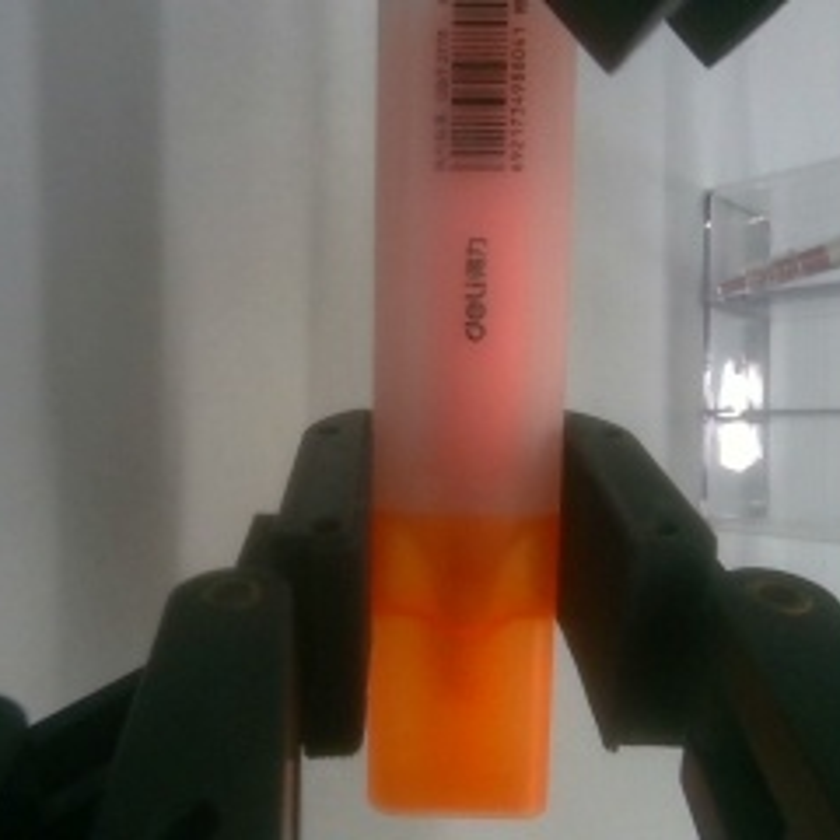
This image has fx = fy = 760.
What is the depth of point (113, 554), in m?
0.137
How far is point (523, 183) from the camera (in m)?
0.077
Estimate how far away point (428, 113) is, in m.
0.076
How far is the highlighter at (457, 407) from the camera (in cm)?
8.2
